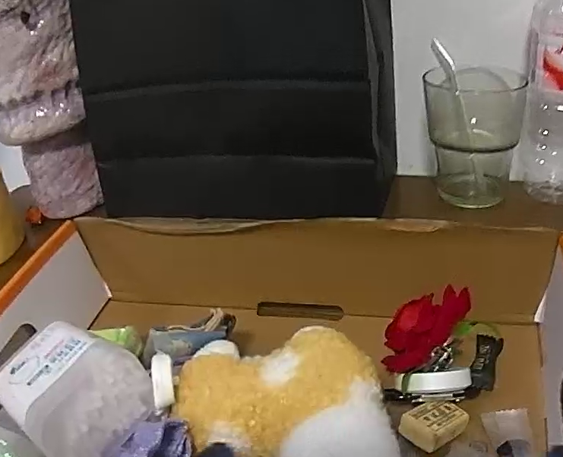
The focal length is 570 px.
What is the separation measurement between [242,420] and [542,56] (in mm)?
349

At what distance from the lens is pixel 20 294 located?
33.9 centimetres

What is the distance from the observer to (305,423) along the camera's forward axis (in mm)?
234

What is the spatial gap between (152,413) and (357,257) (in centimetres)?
15.4

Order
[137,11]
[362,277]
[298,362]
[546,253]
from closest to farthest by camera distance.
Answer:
[298,362], [546,253], [362,277], [137,11]

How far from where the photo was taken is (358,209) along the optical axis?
44.9 centimetres

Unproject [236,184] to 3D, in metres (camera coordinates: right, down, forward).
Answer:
(-0.038, -0.037, 0.473)

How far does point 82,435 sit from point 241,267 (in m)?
0.159

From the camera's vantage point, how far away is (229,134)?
0.455 m

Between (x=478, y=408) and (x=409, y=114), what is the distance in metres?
0.312

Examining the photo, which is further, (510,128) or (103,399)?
(510,128)

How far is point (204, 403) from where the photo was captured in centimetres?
25.7

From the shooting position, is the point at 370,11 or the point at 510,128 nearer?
the point at 370,11

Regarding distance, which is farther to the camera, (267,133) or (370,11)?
(267,133)

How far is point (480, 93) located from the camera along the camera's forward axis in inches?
16.05

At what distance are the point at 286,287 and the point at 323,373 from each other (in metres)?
0.128

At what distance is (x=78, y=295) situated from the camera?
0.391 metres

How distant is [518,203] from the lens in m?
0.471

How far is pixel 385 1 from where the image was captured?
43.2cm

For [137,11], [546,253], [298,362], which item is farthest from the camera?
[137,11]

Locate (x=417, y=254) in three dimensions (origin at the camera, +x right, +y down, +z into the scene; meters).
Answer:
(0.080, 0.015, 0.329)

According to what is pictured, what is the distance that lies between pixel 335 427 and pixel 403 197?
0.309 m

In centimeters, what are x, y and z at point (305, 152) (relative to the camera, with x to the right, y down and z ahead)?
(1.7, -6.0, 44.0)
